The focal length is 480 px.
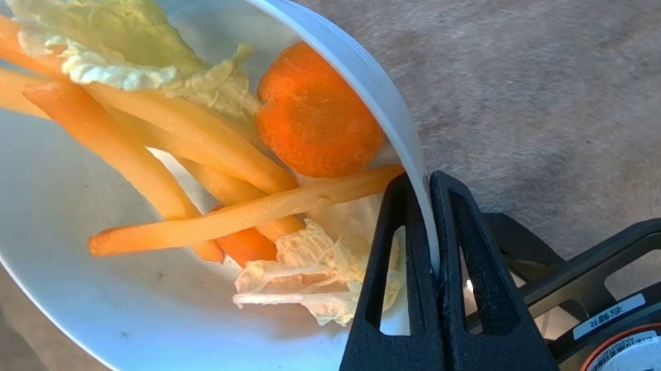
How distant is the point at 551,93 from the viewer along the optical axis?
681 millimetres

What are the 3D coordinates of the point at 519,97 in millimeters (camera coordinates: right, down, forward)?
(284, -132, 696)

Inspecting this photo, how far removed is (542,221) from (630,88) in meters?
0.240

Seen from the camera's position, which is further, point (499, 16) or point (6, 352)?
point (6, 352)

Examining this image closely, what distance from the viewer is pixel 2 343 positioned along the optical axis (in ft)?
3.879

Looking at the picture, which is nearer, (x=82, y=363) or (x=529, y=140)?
(x=529, y=140)

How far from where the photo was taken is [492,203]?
754 millimetres

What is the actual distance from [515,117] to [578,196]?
0.167 metres

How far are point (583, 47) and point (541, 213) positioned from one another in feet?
0.860

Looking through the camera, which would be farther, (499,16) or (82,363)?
(82,363)

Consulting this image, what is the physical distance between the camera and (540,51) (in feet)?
2.185

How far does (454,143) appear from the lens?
74.2 centimetres

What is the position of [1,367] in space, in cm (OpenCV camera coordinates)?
(-77.3, 43.5, 121.9)

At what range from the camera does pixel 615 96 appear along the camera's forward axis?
66.1 cm

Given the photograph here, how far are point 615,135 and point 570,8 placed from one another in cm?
19.9

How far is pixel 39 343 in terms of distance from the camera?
1.154 metres

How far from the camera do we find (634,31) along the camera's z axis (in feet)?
2.058

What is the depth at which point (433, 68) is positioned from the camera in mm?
713

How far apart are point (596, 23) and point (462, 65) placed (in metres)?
0.192

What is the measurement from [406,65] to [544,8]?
0.208 meters

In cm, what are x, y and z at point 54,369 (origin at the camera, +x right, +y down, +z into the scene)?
(-63.3, 43.0, 117.6)
